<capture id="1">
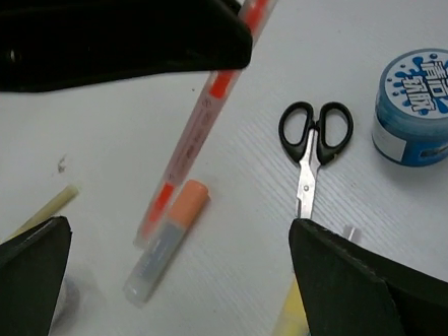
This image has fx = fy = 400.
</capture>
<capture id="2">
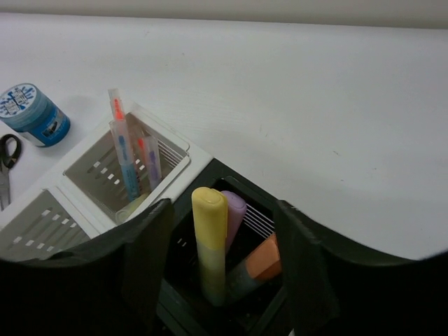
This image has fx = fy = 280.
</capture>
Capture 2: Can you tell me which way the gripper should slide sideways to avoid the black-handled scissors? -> right
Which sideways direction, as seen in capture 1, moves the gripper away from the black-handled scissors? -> left
